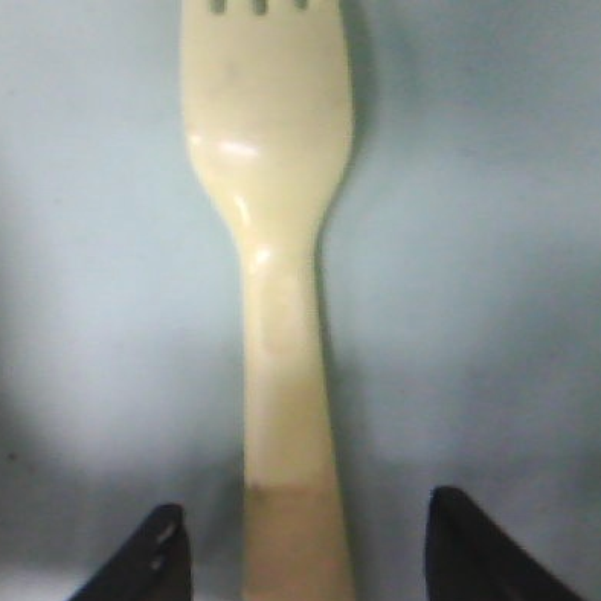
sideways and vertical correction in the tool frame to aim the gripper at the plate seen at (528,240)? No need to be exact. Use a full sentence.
To line the gripper up with the plate seen at (528,240) in its own frame, it should move 0.03 m to the right and 0.04 m up.
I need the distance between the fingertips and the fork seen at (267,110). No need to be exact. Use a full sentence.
Distance from the claw tips to the fork seen at (267,110) is estimated at 0.07 m.
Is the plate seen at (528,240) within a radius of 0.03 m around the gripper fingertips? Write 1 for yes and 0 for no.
0
